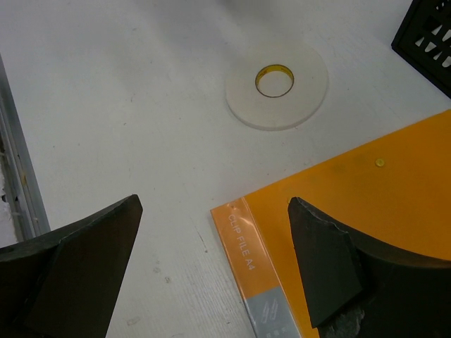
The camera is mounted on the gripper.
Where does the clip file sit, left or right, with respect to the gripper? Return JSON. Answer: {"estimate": "right"}
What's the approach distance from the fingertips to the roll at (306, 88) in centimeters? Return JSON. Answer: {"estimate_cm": 17.5}
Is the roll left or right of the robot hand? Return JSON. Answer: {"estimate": "right"}
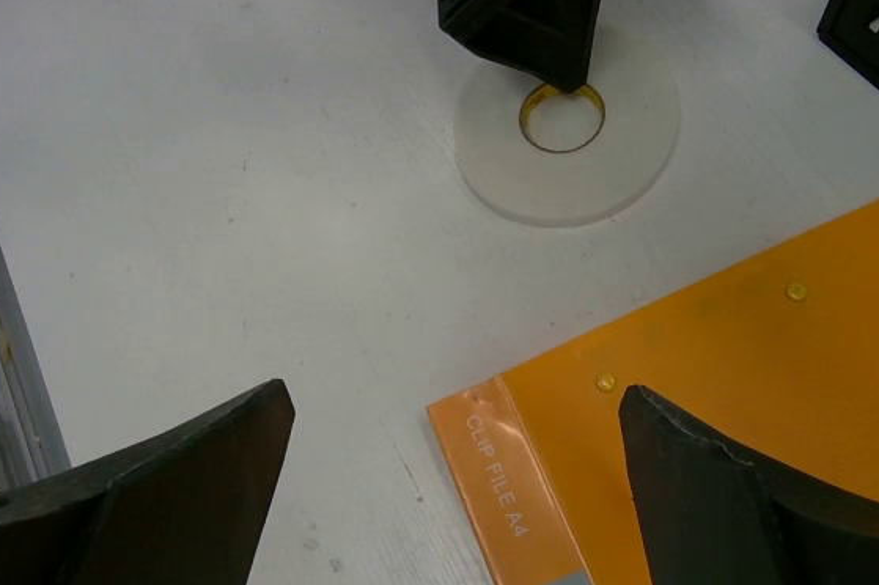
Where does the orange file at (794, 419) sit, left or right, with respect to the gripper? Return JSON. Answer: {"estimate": "right"}
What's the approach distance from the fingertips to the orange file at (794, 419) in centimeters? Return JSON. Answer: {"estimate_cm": 4.5}
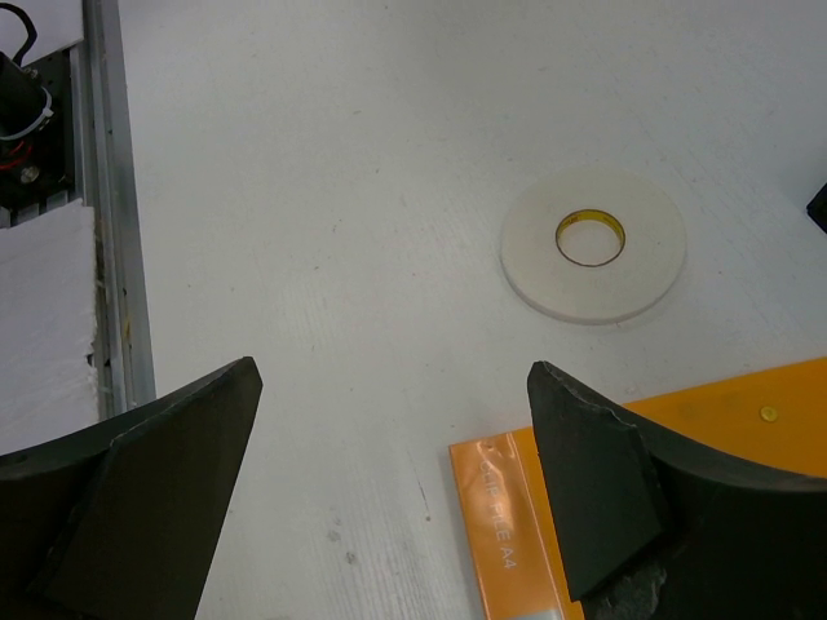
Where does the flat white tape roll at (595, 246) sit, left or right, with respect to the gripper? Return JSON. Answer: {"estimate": "right"}
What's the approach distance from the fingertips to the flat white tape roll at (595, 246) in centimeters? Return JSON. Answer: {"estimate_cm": 15.6}
